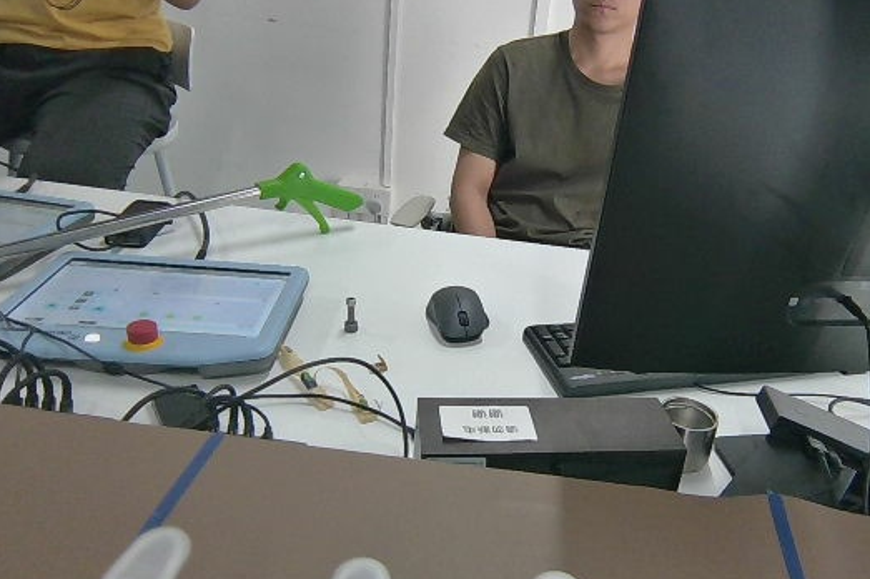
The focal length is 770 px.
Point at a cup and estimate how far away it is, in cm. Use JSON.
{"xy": [694, 418], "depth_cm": 74.8}
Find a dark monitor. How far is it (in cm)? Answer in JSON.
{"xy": [800, 112], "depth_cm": 54.8}
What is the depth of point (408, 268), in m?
1.081
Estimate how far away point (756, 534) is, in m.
0.518
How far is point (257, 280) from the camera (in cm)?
93.0
